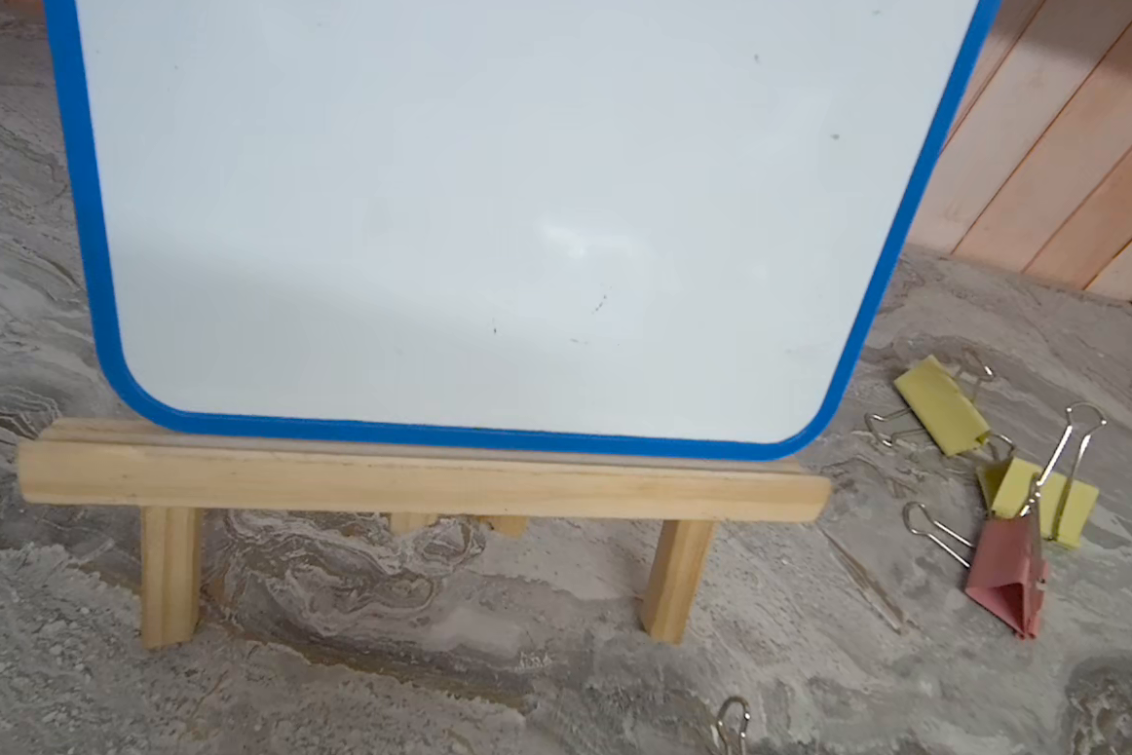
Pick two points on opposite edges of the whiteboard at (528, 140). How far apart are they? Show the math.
Real size ≈ 20.7 cm
Endpoints: (66, 140), (942, 140)
Apparent size = 942 - 66 = 876 px
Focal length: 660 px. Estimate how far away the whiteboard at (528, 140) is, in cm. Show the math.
Depth = focal length × real size / apparent size = 660 × 20.7 / 876 = 15.6 cm
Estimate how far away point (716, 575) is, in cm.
27.9
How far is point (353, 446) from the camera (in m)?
0.17
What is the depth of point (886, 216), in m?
0.18
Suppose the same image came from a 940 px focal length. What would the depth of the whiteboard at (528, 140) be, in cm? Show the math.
Depth = focal length × real size / apparent size = 940 × 20.7 / 876 = 22.2 cm
